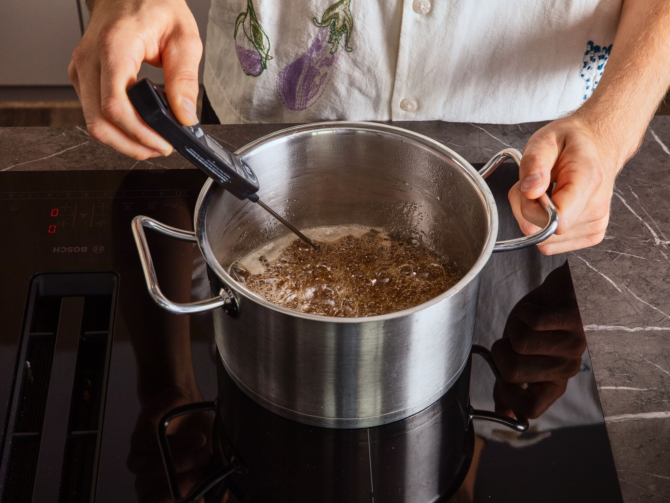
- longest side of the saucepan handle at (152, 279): 10.2cm
